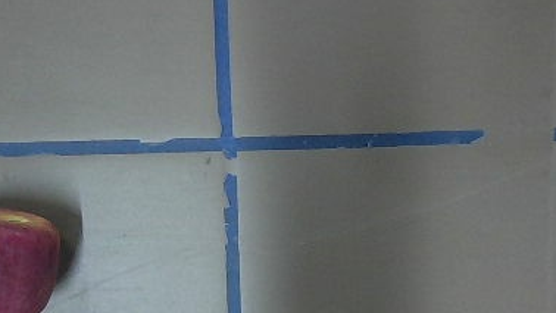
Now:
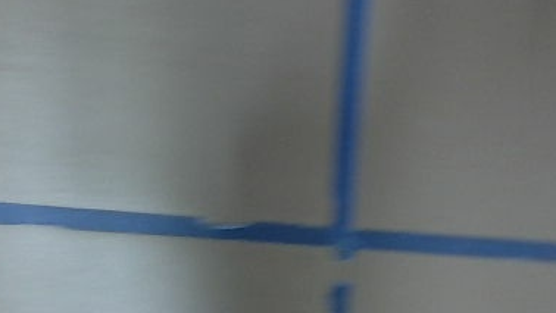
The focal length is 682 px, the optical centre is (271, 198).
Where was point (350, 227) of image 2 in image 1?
[232, 136]
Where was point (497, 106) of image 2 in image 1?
[308, 52]
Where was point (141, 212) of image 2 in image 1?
[101, 140]
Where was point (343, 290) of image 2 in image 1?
[232, 179]
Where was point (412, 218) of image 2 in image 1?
[268, 128]
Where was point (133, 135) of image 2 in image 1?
[91, 93]
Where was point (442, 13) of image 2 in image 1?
[264, 1]
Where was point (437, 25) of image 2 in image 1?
[263, 8]
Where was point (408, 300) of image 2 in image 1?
[274, 183]
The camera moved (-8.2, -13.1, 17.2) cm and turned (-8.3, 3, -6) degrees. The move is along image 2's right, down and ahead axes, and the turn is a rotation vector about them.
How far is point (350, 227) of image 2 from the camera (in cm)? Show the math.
In image 1: (232, 136)
Lens distortion: small
Corrected for the turn = (232, 136) rotated by (8.3, -3, 6) degrees = (207, 28)
Shift in y = 28 - 227 = -199 px
Pixels from centre = 28 - 198 = -170 px
Depth = (focal length * move down - pixels from centre * move ahead) / shift = (682 * (-13.1) - (-170) * 17.2) / (-199) = (-8934.2 - (-2924)) / (-199) = -6010.2 / (-199) = 30.2 cm
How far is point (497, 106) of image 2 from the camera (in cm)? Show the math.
In image 1: (308, 52)
Lens distortion: small
Corrected for the turn = (308, 52) rotated by (8.3, -3, 6) degrees = (294, -52)
Shift in x = 294 - 497 = -203 px
Pixels from centre = 294 - 271 = 23 px
Depth = (focal length * move right - pixels from centre * move ahead) / shift = (682 * (-8.2) - 23 * 17.2) / (-203) = (-5592.4 - 395.6) / (-203) = -5988 / (-203) = 29.5 cm
